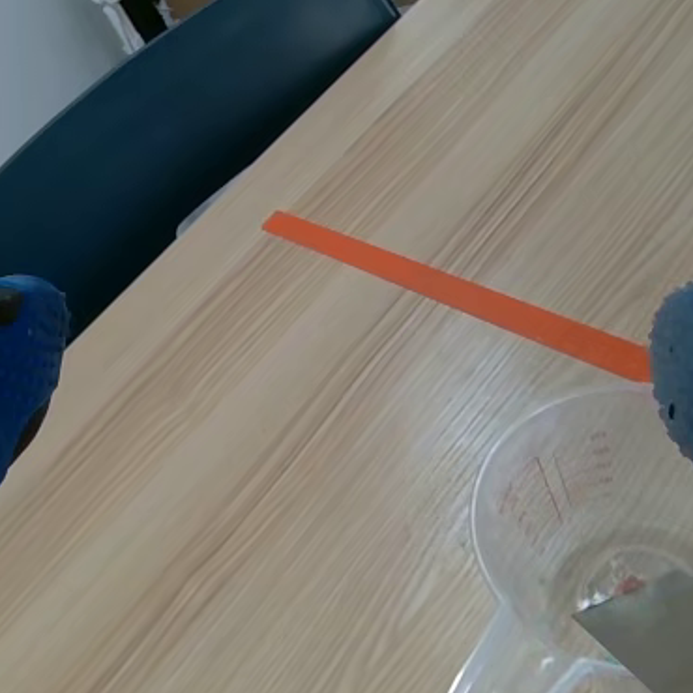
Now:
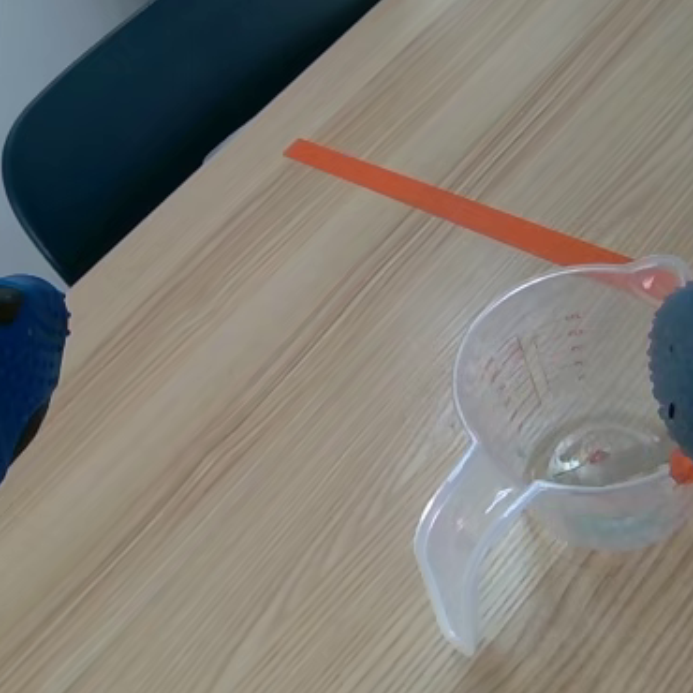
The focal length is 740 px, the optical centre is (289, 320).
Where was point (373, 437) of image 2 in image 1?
[375, 558]
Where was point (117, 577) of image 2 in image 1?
out of view
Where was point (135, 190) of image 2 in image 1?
[105, 264]
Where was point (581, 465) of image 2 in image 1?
[613, 597]
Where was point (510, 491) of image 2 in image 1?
[548, 663]
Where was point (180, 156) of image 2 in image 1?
[152, 227]
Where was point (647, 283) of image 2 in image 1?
hidden
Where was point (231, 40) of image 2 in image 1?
[202, 104]
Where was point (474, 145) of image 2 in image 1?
[466, 218]
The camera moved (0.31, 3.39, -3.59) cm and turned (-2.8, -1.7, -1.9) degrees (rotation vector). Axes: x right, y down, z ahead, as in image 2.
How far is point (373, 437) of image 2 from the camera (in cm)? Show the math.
In image 1: (375, 558)
Lens distortion: small
With the camera's turn undone = (375, 558) rotated by (2.8, 1.7, 1.9) degrees = (389, 523)
Parallax in y = 523 - 437 = 86 px
Pixels from centre = 523 - 320 = 203 px
Depth = (focal length · move down - pixels from centre · move ahead) / parallax = (740 · 3.39 - 203 · (-3.59)) / 86 = (2508.6 - (-728.77)) / 86 = 3237.37 / 86 = 37.6 cm
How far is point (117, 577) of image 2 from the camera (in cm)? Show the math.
In image 1: out of view, so can't triangulate
Depth by eye ≈ 38.1 cm
